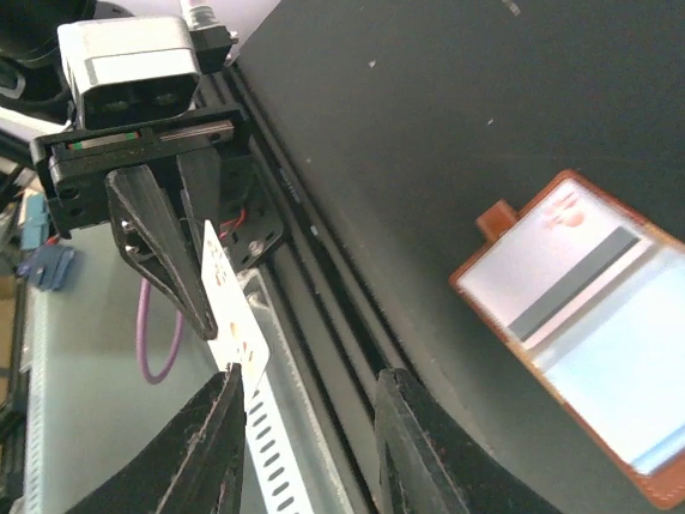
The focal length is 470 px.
In image coordinates where y increases downward, which object has the bigger y value: the grey-striped card located at column 571, row 288 or the pale blue card located at column 637, row 389?
The pale blue card.
Trimming the picture strip by strip from its top, does the pale blue card located at column 637, row 389 survive longer than the grey-striped card located at column 571, row 288?
Yes.
Which way should the wrist camera pan, left or right, to bring the grey-striped card located at column 571, row 288 to the middle of the image?
Right.
